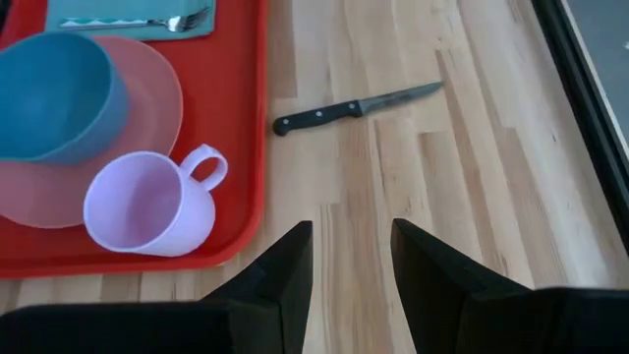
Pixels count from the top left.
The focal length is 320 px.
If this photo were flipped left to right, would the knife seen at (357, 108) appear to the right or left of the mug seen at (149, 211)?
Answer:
Left
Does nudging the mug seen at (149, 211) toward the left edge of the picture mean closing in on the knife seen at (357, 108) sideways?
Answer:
No
